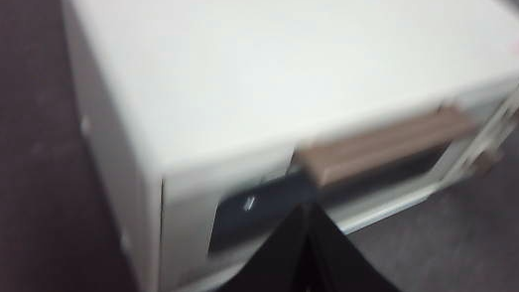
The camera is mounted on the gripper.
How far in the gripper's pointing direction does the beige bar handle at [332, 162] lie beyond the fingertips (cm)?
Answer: 11.5 centimetres
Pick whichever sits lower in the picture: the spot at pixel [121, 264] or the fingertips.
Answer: The spot at pixel [121, 264]
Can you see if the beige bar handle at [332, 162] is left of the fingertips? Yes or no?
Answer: No
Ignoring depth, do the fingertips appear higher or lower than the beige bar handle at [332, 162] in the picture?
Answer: Lower
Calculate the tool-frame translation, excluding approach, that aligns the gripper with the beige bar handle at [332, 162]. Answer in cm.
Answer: Right by 1.2 centimetres, down by 4.3 centimetres
